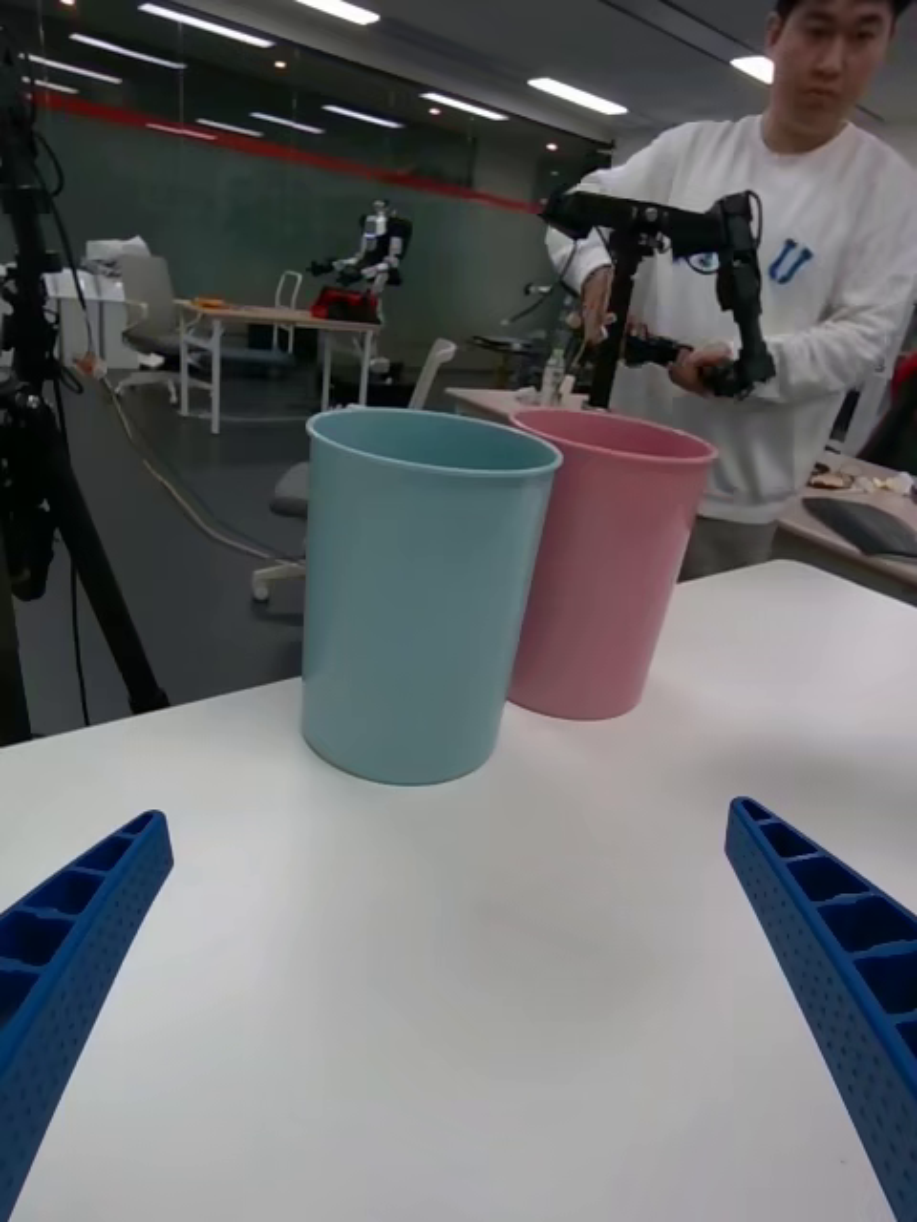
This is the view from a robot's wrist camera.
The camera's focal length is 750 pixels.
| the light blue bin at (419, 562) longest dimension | 24 centimetres. |
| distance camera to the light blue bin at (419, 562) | 39 centimetres. |
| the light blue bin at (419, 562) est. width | 13 centimetres. |
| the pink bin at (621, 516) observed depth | 49 centimetres. |
